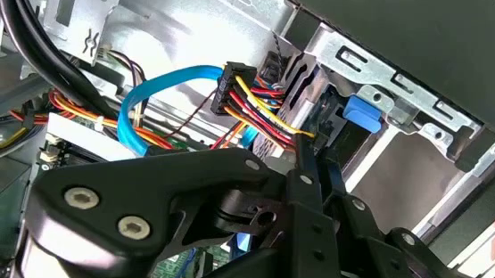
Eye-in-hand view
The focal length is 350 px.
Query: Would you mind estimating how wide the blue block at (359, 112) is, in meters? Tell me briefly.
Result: It measures about 0.010 m.
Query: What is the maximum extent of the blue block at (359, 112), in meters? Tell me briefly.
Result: It measures roughly 0.016 m.
